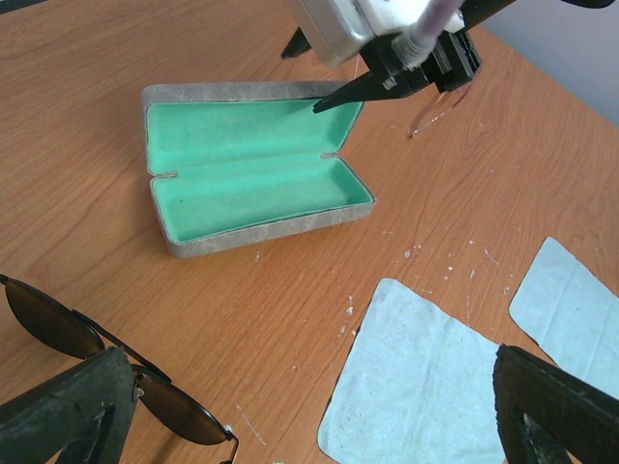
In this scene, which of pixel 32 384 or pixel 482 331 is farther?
pixel 482 331

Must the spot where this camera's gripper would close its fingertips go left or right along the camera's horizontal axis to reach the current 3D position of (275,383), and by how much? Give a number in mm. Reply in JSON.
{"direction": "left", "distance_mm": 21}

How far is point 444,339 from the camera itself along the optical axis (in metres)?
0.300

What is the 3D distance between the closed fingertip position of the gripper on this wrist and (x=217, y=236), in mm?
163

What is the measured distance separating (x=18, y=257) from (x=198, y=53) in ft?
0.786

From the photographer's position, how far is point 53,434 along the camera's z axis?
0.219 ft

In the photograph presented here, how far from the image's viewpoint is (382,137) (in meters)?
0.391

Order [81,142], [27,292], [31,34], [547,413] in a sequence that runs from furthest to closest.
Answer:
[31,34] > [81,142] > [27,292] > [547,413]

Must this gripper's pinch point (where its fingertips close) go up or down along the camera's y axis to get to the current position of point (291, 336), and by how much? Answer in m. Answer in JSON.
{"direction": "down", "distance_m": 0.036}

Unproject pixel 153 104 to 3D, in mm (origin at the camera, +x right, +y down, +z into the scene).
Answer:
(-87, -73, 214)

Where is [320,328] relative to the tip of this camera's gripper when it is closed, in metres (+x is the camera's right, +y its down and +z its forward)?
(0.009, 0.033, 0.175)

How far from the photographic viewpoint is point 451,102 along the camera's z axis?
18.48 inches

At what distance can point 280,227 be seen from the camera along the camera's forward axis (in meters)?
0.268

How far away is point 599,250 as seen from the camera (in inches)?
16.88

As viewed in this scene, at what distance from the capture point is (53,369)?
205mm

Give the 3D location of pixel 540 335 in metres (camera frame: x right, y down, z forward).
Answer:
(0.210, 0.092, 0.336)

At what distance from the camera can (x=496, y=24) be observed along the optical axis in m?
0.632

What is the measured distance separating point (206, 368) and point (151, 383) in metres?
0.053

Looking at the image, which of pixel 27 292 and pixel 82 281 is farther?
pixel 82 281

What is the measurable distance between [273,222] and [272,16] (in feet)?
0.951

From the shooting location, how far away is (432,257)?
33.8cm

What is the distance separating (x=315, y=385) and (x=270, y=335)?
0.044 metres

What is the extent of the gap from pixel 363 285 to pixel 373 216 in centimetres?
7.0

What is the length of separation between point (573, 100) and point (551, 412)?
0.694 m

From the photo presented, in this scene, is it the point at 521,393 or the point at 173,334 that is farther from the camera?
the point at 173,334

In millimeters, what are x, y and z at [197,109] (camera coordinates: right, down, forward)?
(-67, -77, 234)

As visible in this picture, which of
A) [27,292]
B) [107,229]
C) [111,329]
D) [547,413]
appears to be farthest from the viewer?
[107,229]
